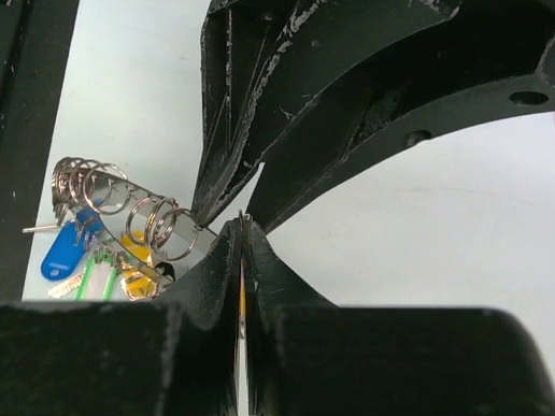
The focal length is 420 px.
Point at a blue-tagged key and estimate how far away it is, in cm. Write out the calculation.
Position in the image: (67, 249)
Edge pixels: (57, 237), (84, 254)
Span in the image = √((84 - 57)² + (254 - 237)²) = 32 px
Physical span ≈ 2.2 cm
Distance from the camera = focal length × physical span / span in the image = 420 × 2.2 / 32 = 28.9 cm
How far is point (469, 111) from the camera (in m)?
0.115
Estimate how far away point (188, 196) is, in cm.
35.8
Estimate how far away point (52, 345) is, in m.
0.033
